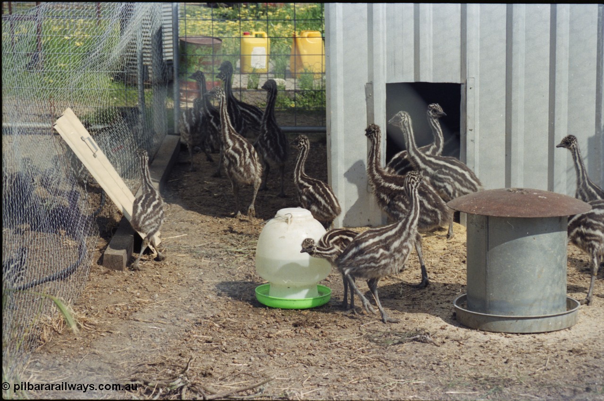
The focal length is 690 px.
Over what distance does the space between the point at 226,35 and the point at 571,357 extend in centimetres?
1301

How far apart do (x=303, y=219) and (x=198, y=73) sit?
19.3 feet

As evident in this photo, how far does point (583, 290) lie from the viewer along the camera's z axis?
693 centimetres

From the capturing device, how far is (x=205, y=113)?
37.4ft

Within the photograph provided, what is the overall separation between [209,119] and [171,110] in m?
2.00

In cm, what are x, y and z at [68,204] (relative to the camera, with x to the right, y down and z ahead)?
(-242, 4, 709)

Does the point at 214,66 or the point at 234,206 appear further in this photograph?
the point at 214,66

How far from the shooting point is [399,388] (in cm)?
477

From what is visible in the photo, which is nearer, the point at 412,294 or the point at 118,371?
the point at 118,371

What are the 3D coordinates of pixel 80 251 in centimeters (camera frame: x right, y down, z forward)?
(-226, 52, 698)

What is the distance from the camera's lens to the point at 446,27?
848 cm

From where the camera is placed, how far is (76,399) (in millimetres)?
4398

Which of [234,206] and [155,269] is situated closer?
[155,269]

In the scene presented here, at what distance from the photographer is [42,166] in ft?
22.1

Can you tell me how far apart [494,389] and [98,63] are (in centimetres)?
546

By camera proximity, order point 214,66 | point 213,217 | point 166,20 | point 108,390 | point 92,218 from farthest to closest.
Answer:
point 214,66 > point 166,20 > point 213,217 > point 92,218 > point 108,390

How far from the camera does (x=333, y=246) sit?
6.27 meters

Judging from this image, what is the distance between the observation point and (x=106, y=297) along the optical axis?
6.53 meters

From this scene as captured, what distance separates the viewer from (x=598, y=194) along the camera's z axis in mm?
7211

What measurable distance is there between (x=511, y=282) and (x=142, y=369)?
307 cm

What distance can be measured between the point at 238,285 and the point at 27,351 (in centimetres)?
256

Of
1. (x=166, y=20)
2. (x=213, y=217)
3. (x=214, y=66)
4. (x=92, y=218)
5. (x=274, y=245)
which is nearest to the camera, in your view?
(x=274, y=245)

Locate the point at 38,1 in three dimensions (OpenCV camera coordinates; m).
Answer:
(-3.75, -2.83, 9.76)
